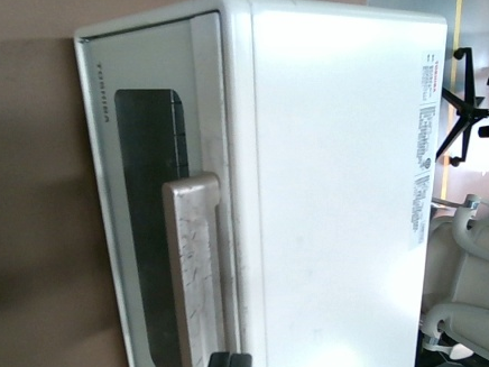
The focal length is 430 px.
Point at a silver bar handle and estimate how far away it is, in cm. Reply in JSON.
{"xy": [194, 277], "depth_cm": 22.3}
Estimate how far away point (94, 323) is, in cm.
40.0
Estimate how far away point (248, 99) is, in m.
0.20
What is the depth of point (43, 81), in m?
0.33
